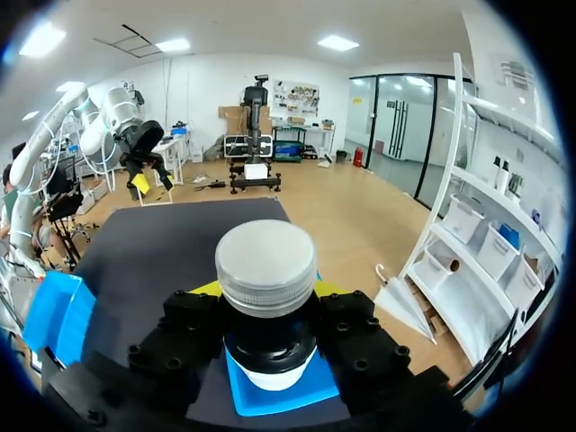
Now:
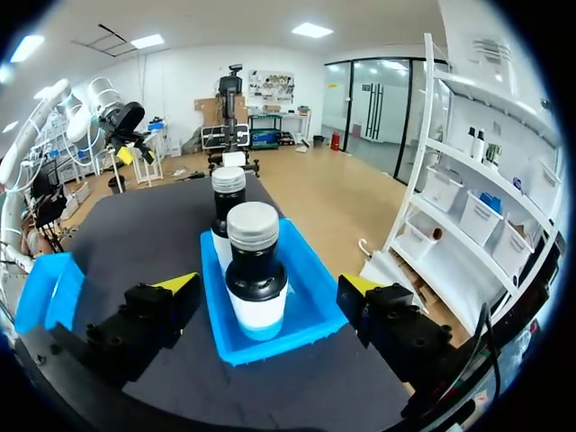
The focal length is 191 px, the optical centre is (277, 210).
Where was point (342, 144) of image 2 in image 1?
[364, 161]
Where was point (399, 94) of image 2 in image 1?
[423, 113]
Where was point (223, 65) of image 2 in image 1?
[249, 73]
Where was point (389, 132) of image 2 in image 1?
[412, 150]
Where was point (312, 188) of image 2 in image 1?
[333, 206]
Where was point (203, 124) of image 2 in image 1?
[227, 132]
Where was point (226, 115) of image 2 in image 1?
[250, 126]
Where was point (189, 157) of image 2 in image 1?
[210, 165]
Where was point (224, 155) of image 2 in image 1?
[246, 166]
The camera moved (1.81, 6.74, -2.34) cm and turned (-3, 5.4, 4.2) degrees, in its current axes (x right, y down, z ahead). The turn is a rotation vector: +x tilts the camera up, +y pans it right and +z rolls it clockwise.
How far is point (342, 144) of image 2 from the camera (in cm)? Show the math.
In image 1: (364, 161)
Lens distortion: too large to triangulate
Depth ≈ 407.1 cm
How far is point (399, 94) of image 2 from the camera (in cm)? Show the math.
In image 1: (423, 113)
Lens distortion: too large to triangulate
Depth ≈ 233.6 cm
